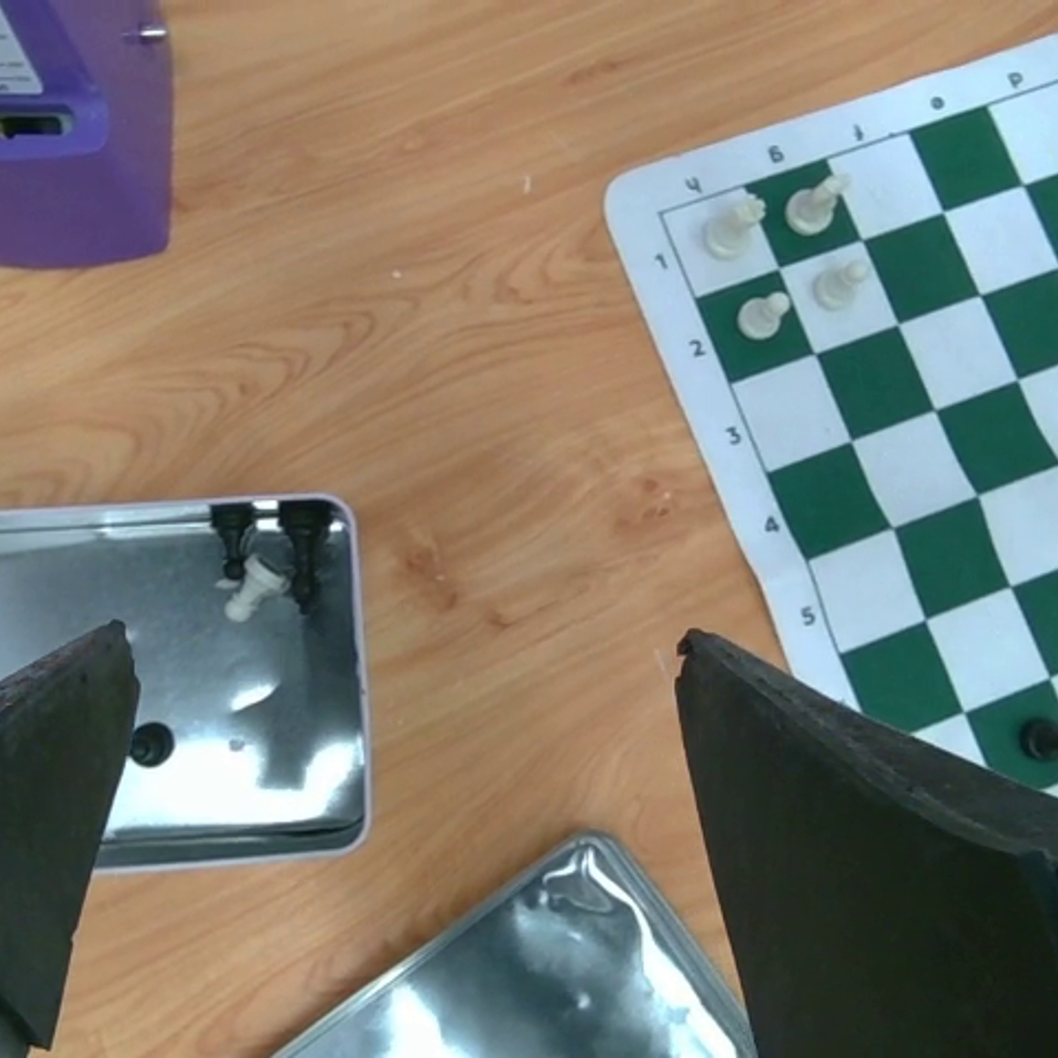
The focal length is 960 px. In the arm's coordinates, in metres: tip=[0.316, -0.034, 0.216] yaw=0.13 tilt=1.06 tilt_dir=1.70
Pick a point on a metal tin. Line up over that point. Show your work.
Metal tin: at (569, 970)
Spot straight below the gripper: (403, 680)
Gap right in the image ≈ 0.060 m
Gap up in the image ≈ -0.102 m
Image right, in the arm's axes = (cos(yaw), sin(yaw)) = (cos(0.13), sin(0.13)) = (0.992, 0.130)
Image up, in the arm's axes = (-sin(yaw), cos(yaw)) = (-0.130, 0.992)
Move = gap right × image right + gap up × image up = 0.060 × (0.992, 0.130) + (-0.102) × (-0.130, 0.992) = (0.073, -0.093) m
Target = tip + move = (0.316, -0.034) + (0.073, -0.093) = (0.389, -0.127) m
Distance to move = √(0.073² + (-0.093)²) = 0.118 m
Already lined up (within 0.02 m)? 0.118 ≥ 0.02, so no
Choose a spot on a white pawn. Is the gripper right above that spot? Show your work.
White pawn: at (730, 230)
Spot straight below the gripper: (403, 680)
Gap right in the image ≈ 0.127 m
Gap up in the image ≈ 0.177 m
Image right, in the arm's axes = (cos(yaw), sin(yaw)) = (cos(0.13), sin(0.13)) = (0.992, 0.130)
Image up, in the arm's axes = (-sin(yaw), cos(yaw)) = (-0.130, 0.992)
Move = gap right × image right + gap up × image up = 0.127 × (0.992, 0.130) + 0.177 × (-0.130, 0.992) = (0.103, 0.192) m
Target = tip + move = (0.316, -0.034) + (0.103, 0.192) = (0.419, 0.158) m
Distance to move = √(0.103² + 0.192²) = 0.218 m
Lined up (within 0.02 m)? 0.218 ≥ 0.02, so no
